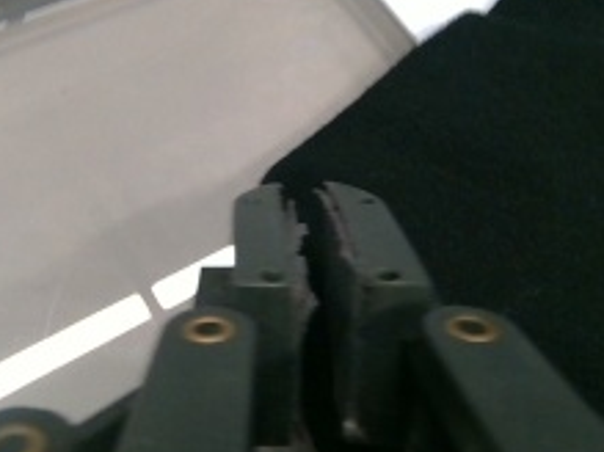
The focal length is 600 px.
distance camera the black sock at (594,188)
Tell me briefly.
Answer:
Seen from the camera, the black sock at (594,188) lies at a depth of 13 cm.
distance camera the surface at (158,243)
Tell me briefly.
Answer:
Seen from the camera, the surface at (158,243) lies at a depth of 12 cm.
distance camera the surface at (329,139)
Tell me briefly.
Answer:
Seen from the camera, the surface at (329,139) lies at a depth of 13 cm.
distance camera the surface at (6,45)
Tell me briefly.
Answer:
Seen from the camera, the surface at (6,45) lies at a depth of 13 cm.
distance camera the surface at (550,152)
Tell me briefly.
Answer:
Seen from the camera, the surface at (550,152) lies at a depth of 13 cm.
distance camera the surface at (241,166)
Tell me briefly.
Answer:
Seen from the camera, the surface at (241,166) lies at a depth of 13 cm.
